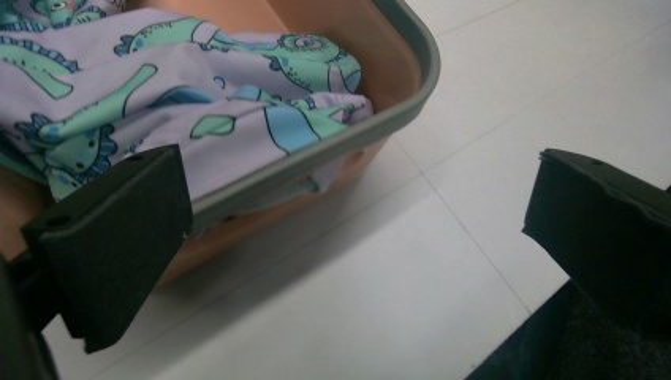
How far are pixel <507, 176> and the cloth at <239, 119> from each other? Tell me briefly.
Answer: Somewhere around 7.7 inches.
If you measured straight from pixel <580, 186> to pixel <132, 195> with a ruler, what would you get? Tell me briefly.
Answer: Roughly 3.7 inches in a straight line.
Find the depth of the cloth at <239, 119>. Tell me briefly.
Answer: That's 4.7 inches.
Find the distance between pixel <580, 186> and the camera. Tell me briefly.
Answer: Roughly 2.9 inches.
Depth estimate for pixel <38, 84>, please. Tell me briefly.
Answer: About 5.2 inches.
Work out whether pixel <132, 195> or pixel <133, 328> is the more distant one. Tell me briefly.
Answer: pixel <133, 328>
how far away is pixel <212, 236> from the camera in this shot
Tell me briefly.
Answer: 6.0 inches from the camera.
